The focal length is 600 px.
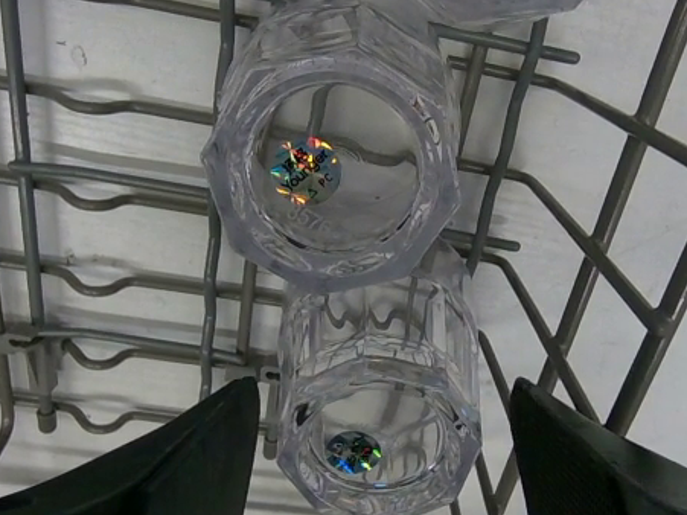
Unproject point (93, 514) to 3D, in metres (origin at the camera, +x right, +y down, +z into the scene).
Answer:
(-0.028, 0.029, 0.068)

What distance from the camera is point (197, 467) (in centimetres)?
10.0

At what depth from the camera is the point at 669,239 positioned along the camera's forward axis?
0.199 meters

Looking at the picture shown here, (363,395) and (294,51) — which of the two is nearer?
(294,51)

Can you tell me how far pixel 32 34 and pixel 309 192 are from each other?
0.112 metres

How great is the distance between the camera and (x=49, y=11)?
0.569 feet

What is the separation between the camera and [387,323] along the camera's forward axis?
0.467 ft

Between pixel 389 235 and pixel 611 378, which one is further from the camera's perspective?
pixel 611 378

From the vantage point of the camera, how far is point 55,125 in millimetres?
186

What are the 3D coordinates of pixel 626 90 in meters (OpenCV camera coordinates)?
(0.086, -0.050, 0.178)

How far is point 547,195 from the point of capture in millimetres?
173

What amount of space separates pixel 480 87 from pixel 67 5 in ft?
0.385

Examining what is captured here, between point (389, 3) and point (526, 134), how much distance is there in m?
0.056

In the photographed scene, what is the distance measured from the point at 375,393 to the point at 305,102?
0.091 m

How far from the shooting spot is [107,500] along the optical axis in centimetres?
7.3

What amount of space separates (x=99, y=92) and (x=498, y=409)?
6.91 inches

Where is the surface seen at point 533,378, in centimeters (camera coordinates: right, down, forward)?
(7.3, 4.6, 22.3)

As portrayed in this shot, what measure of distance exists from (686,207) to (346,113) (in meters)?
0.118

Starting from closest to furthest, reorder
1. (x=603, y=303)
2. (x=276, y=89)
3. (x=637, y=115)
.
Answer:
(x=276, y=89) < (x=637, y=115) < (x=603, y=303)

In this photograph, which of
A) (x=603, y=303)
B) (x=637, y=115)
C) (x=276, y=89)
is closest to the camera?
(x=276, y=89)

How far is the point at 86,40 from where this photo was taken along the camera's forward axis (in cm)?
17.7

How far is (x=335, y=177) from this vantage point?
0.113m

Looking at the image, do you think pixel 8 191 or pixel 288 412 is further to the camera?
pixel 8 191
